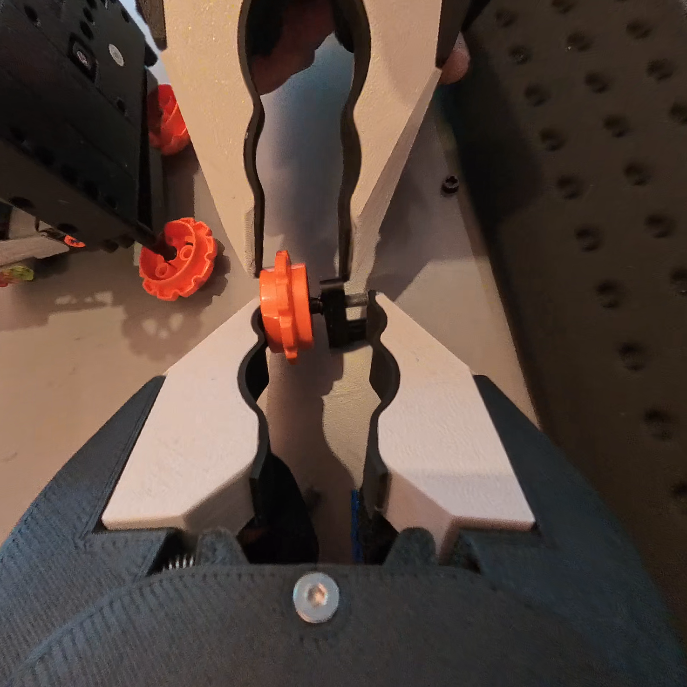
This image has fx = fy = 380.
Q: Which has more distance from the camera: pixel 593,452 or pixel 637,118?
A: pixel 637,118
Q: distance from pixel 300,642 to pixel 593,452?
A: around 117 mm
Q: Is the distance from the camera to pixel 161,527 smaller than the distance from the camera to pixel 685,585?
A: yes
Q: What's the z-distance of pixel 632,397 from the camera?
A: around 126 mm
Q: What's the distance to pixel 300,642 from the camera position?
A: around 46 mm
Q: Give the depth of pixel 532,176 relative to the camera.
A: around 148 mm
